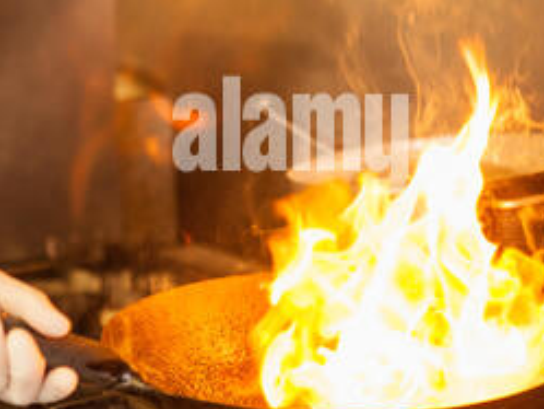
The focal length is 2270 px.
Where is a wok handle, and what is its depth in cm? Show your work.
Position in the image: (86, 359)
Edges: (5, 322), (154, 392)
Span in the image = √((154 - 5)² + (392 - 322)²) = 165 px
True span ≈ 12.0 cm
Distance from the camera = focal length × true span / span in the image = 2270 × 12.0 / 165 = 165.1 cm
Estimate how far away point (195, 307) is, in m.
1.80
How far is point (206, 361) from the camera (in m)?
1.79
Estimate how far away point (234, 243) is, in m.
2.47
